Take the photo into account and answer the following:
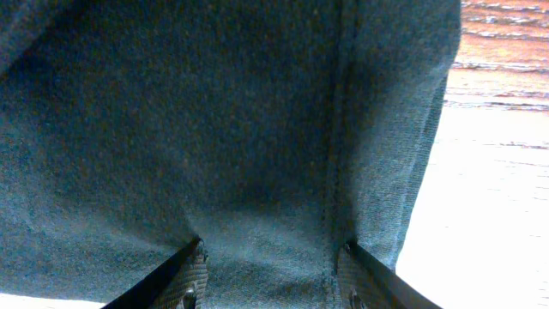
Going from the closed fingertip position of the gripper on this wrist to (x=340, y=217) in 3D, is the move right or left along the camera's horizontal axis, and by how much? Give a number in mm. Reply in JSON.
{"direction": "right", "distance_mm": 22}

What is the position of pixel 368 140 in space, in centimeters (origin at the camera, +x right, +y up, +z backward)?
(2.7, 0.4, -7.9)

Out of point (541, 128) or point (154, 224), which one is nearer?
point (541, 128)

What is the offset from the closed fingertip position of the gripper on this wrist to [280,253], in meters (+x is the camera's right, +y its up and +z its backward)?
(0.003, -0.001, -0.004)

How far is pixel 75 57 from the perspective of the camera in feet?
0.26

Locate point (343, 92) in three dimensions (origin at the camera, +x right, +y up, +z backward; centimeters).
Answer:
(1.9, 1.6, -7.4)

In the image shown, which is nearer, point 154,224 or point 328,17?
point 328,17

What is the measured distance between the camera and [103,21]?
7.3 cm

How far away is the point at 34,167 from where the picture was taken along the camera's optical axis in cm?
9.2

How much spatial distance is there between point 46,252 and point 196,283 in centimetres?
6.8

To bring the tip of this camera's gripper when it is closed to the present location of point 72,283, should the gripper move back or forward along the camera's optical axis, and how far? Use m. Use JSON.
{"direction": "forward", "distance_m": 0.019}

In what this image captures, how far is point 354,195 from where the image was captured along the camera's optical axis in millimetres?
86

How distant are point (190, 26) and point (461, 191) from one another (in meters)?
0.09

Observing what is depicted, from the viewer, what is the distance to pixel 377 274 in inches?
2.70

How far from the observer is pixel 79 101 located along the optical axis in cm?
8.3

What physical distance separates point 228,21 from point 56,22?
48 millimetres

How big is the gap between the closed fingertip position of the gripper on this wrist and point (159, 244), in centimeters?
4.1

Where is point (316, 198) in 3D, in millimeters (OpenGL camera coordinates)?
(14, -14, -87)

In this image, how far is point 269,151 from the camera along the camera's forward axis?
8.3cm

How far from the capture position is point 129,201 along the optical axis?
0.09 m

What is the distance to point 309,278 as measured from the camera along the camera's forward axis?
0.339 feet

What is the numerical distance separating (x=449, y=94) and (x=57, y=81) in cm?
11.0

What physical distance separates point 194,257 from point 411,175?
0.228 ft

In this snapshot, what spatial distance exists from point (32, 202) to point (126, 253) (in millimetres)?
37

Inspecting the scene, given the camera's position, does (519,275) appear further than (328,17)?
Yes
